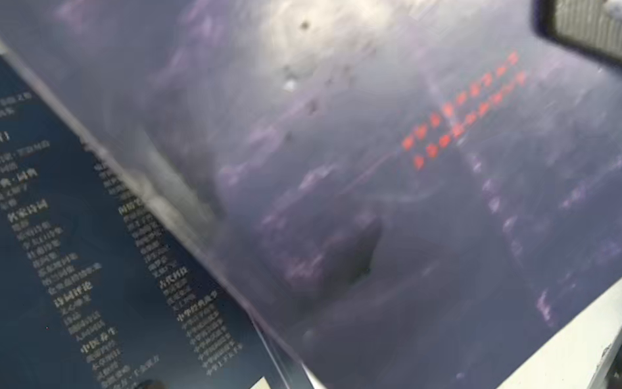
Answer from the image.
Measured from the camera, the closer of the spot at (61,187) and the spot at (465,293) is the spot at (465,293).
The spot at (377,160) appears at a camera distance of 4.1 inches.
Depth comparison of the spot at (433,249) and the spot at (94,216): the farther is the spot at (94,216).
The difference in camera distance, the spot at (35,264) minus the spot at (188,72), is 2.7 inches.
